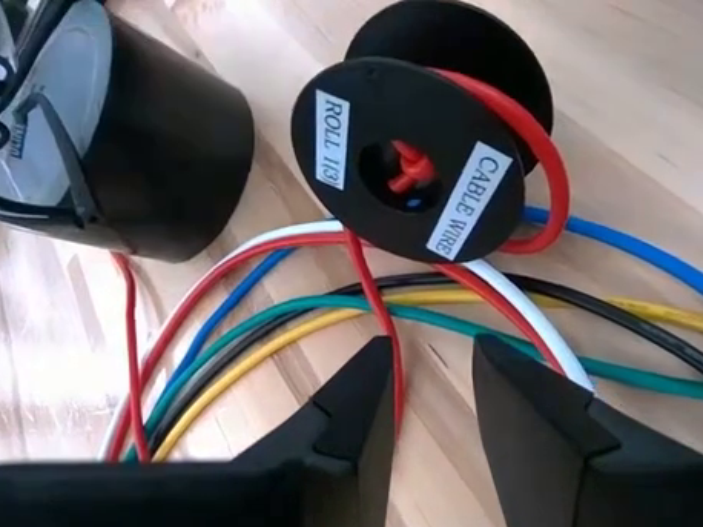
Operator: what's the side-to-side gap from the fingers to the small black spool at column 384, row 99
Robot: Left 1.1cm
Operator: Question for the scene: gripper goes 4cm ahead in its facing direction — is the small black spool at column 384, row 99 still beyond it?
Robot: No
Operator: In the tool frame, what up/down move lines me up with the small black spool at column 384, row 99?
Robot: Up 5.3cm
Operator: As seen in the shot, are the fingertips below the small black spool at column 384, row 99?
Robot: Yes
